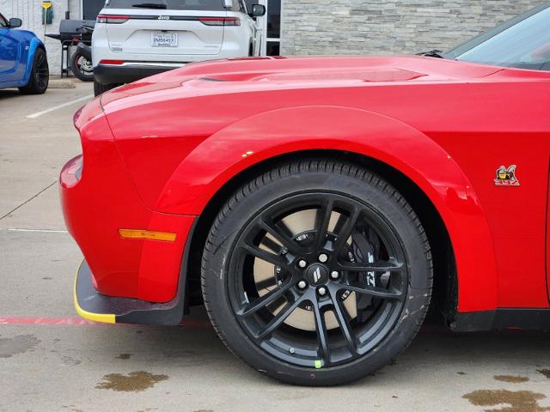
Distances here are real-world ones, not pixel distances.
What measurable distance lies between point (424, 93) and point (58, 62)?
1723cm

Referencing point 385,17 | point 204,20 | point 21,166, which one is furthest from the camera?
point 385,17

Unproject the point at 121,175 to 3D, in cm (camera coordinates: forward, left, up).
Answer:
(319, 53, 11)

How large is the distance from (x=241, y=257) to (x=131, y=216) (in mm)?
404

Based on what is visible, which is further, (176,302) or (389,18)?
(389,18)

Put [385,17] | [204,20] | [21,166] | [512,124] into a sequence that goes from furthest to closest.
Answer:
[385,17], [204,20], [21,166], [512,124]

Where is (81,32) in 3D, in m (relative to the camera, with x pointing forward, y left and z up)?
(17.61, 3.69, 3.31)

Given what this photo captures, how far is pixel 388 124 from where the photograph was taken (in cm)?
312

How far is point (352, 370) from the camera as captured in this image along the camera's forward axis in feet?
10.6

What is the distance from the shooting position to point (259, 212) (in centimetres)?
314

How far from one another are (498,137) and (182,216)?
110 cm

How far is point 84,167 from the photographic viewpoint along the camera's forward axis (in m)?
3.23

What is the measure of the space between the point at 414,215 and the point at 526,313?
21.1 inches

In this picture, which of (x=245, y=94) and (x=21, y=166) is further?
(x=21, y=166)

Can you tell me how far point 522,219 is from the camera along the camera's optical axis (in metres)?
3.13

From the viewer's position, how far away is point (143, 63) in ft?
34.8

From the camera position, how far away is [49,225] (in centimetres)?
605

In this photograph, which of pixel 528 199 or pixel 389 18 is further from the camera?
pixel 389 18

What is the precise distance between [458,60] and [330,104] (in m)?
0.99

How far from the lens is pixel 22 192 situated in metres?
7.08

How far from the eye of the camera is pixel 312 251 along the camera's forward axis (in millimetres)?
3217

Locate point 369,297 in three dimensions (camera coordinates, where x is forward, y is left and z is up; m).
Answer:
(3.29, -0.34, -0.33)

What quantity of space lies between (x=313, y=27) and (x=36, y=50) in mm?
5793
